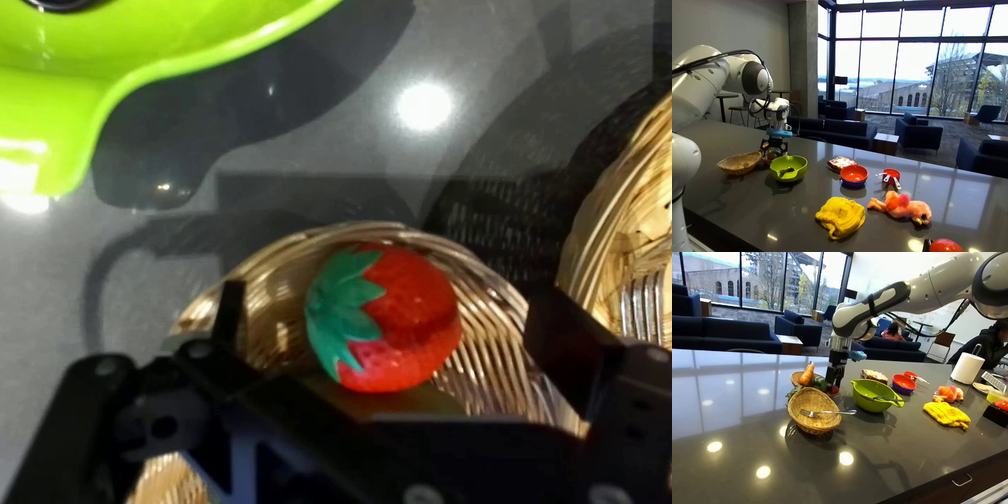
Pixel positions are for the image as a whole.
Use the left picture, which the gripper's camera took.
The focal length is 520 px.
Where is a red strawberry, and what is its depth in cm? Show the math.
Location: (407, 316)
Edges: (306, 327), (458, 307)
Span in pixels = √((458 - 306)² + (327 - 307)²) = 153 px
Actual span ≈ 4.5 cm
Depth = focal length · actual span / span in pixels = 520 · 4.5 / 153 = 15.3 cm
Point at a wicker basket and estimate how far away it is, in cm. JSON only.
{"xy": [496, 330], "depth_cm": 18.2}
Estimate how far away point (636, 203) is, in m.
0.240
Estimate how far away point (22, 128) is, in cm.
11.1
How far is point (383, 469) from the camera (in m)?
0.073
